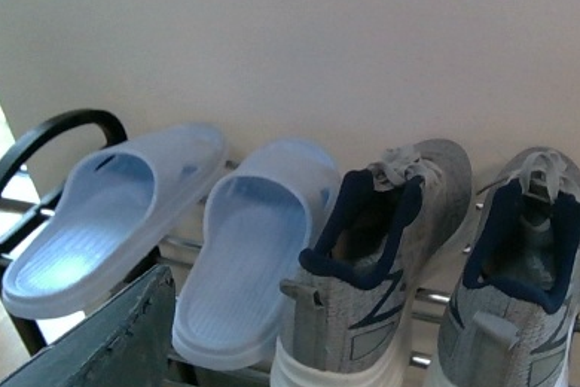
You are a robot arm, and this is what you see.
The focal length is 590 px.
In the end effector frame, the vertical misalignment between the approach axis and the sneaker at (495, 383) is 19.6 cm down.
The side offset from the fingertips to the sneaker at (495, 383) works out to 5.8 cm to the right.
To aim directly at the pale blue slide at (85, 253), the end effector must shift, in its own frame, down.
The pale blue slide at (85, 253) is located 41.7 cm from the end effector's fingertips.
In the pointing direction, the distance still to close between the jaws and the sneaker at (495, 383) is 13.7 cm.
